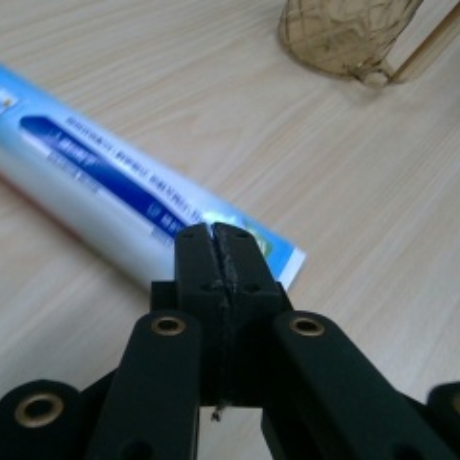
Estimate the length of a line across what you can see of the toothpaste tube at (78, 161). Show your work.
Actual span ≈ 3.9 cm
Endpoints: (48, 210), (100, 127)
Apparent span = √((100 − 48)² + (210 − 127)²) = 98 px
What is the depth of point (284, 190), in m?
0.20
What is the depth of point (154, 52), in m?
0.24
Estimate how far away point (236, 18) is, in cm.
27.8
